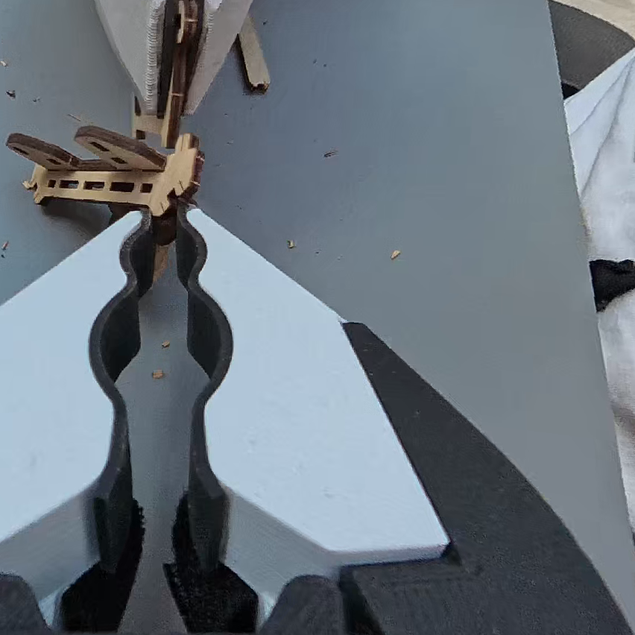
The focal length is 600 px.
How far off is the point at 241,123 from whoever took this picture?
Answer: 0.213 m
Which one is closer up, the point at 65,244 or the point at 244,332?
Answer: the point at 244,332
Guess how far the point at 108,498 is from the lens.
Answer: 0.069 m
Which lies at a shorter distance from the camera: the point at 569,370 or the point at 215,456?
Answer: the point at 215,456
